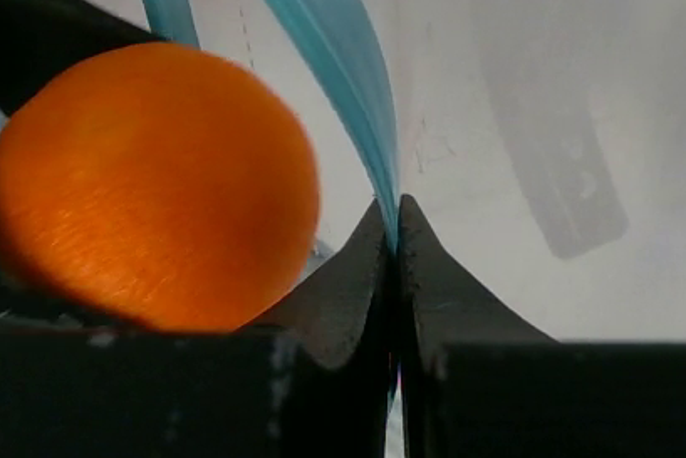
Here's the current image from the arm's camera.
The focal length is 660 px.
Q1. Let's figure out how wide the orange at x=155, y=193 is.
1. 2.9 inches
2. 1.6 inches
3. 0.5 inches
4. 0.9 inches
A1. 1.

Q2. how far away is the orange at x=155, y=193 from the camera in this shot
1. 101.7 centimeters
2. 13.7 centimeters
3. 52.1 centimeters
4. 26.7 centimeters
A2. 2.

